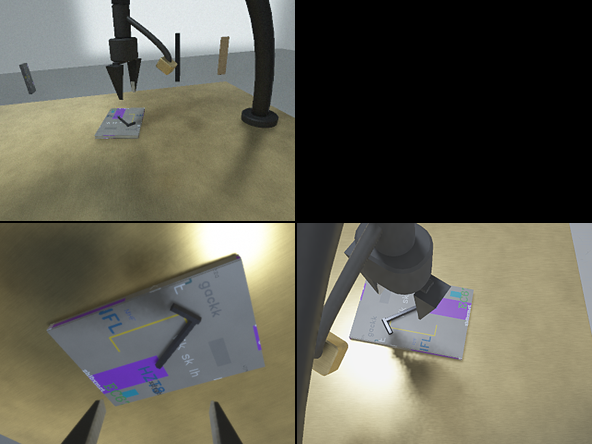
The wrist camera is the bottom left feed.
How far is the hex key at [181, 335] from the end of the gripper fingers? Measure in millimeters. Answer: approx 76 millimeters
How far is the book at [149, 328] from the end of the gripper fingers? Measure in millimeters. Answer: approx 81 millimeters
